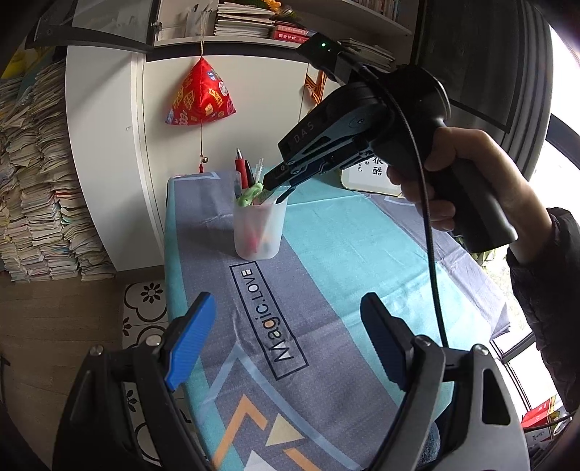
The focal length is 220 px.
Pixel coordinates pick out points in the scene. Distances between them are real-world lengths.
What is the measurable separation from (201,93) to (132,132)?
0.241 metres

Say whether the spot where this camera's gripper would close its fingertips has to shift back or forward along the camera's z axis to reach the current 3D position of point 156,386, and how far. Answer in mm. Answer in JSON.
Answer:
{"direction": "back", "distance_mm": 81}

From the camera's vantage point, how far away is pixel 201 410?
0.148 metres

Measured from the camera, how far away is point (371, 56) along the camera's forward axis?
2.293 feet

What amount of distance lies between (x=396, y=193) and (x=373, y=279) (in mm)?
332

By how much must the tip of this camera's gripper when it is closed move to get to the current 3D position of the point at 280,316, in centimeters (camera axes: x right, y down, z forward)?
(-1.3, 5.9, 11.7)

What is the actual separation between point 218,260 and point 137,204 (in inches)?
20.53

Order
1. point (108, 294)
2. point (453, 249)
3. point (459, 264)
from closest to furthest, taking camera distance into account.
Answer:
point (459, 264) → point (453, 249) → point (108, 294)

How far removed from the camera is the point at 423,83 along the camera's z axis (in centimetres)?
8.8

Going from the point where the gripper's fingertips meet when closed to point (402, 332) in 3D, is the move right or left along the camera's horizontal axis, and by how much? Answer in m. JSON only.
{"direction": "right", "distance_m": 0.047}

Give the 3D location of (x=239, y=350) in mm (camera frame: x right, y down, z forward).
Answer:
(-54, 118, 206)

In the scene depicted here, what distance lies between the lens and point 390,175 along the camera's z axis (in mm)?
145

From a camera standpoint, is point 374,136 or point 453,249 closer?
point 374,136

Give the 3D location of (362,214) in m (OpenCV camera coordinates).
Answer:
(0.149, -0.047, 0.449)

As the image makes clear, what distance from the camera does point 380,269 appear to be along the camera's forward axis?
332 mm

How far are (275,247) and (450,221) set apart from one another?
23.2cm

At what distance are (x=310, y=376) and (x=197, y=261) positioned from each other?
209 mm

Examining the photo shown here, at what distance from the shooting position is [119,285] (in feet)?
2.444

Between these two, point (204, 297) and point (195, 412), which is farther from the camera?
point (195, 412)

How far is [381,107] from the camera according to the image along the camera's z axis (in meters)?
0.105

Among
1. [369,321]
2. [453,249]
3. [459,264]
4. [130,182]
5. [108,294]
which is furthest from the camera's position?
[108,294]

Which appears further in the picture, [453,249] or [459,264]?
[453,249]

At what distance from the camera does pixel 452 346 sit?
227 millimetres

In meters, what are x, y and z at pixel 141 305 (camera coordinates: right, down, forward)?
(-0.595, 0.276, 0.707)

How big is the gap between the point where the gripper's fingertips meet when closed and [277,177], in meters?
0.121

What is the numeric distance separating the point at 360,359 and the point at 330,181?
1.407ft

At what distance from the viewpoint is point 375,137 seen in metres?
0.132
